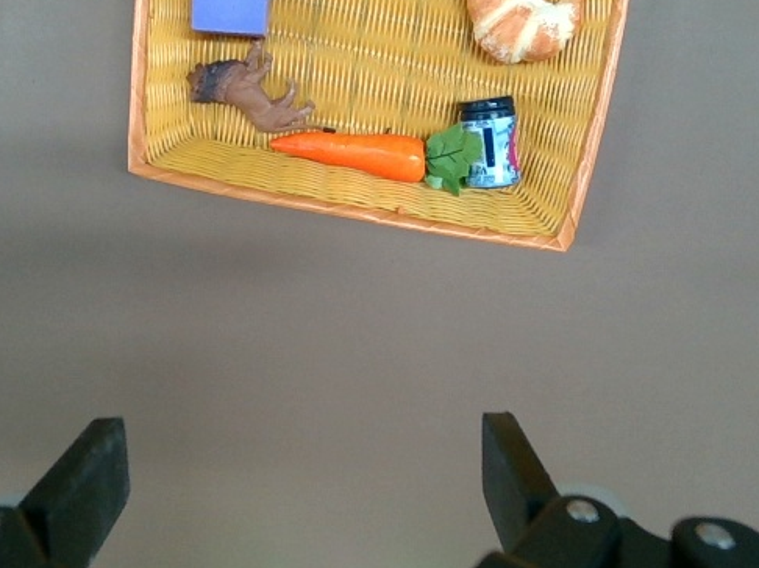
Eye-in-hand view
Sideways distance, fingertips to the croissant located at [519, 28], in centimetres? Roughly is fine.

right 16 centimetres

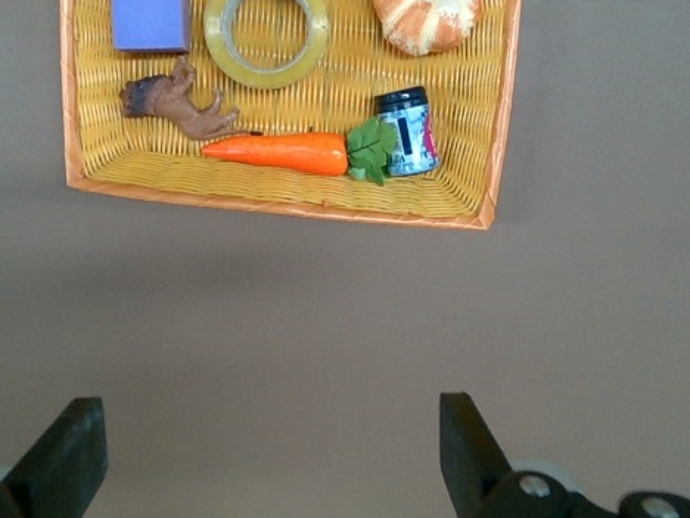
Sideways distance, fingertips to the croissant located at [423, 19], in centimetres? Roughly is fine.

right 11 centimetres

